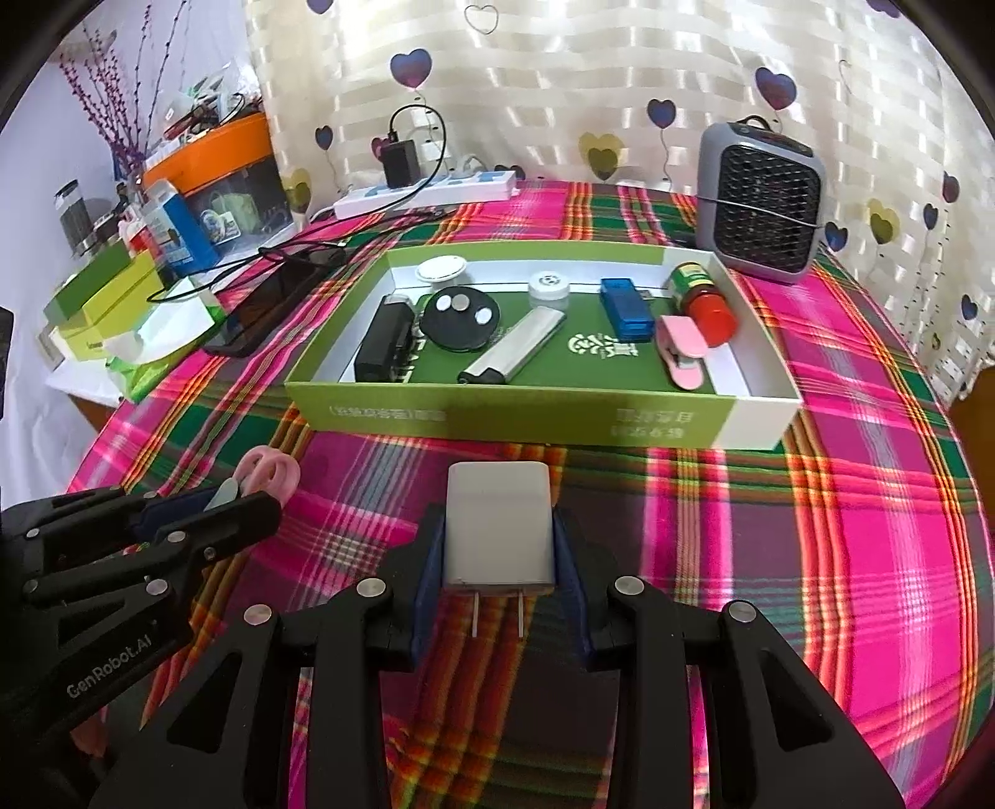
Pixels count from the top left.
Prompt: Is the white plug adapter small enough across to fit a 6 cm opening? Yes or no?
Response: Yes

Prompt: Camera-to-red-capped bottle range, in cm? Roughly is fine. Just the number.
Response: 19

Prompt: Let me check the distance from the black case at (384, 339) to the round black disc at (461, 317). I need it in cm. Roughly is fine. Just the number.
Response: 5

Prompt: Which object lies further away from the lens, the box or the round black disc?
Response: round black disc

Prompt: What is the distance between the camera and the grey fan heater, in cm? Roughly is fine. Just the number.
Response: 21

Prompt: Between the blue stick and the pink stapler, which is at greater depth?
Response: blue stick

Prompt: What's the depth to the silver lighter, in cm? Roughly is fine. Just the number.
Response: 20

